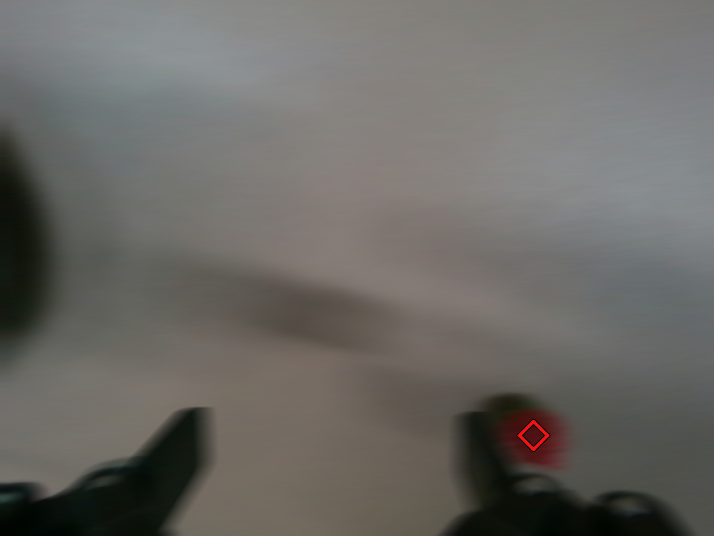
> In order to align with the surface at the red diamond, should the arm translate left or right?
Right
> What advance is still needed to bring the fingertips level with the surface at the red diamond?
~5cm
